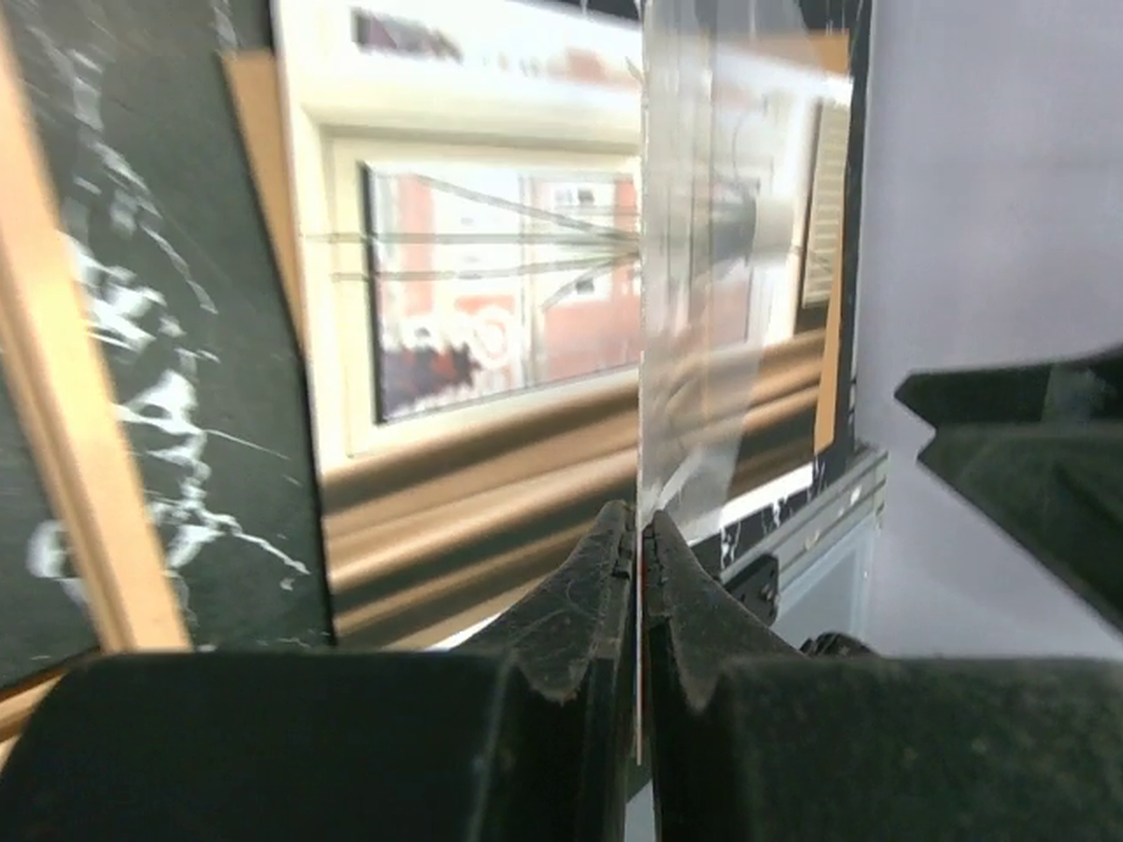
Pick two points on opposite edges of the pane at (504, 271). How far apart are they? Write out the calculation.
Actual span ~ 10.1 cm
Opposite edges: (499, 167), (511, 393)
Span in the image = sqrt((511 - 499)**2 + (393 - 167)**2) = 226 px
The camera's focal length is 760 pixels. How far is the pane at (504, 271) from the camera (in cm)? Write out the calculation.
Distance from the camera = focal length * actual span / span in the image = 760 * 10.1 / 226 = 34.0 cm
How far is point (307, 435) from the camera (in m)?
0.292
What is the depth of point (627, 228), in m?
0.390
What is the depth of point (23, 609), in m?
0.235
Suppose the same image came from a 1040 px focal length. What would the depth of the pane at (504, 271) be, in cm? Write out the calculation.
Distance from the camera = focal length * actual span / span in the image = 1040 * 10.1 / 226 = 46.5 cm
